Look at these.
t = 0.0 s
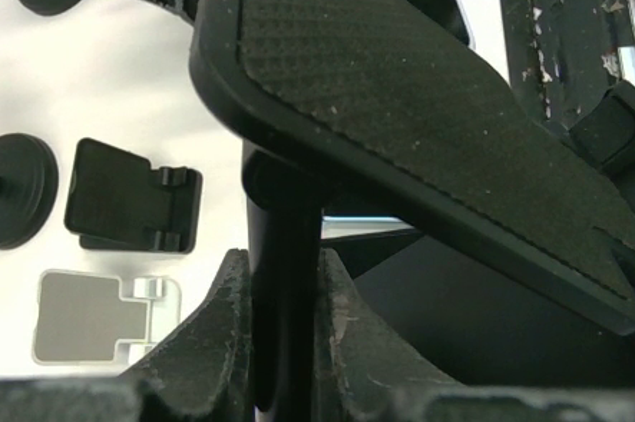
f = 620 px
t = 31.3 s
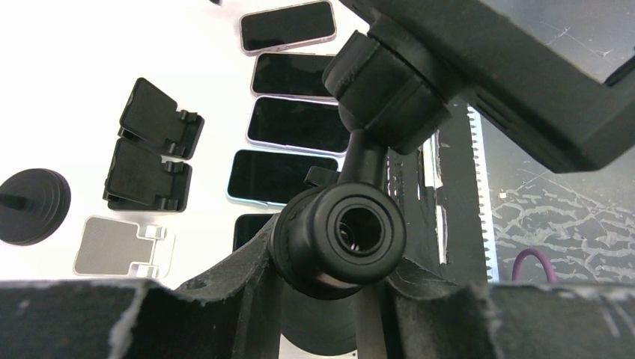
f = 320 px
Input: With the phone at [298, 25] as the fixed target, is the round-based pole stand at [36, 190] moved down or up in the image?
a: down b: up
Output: b
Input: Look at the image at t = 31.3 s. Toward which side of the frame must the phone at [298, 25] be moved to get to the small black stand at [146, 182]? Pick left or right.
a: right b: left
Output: b
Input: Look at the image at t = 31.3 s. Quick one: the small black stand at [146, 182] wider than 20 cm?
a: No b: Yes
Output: a
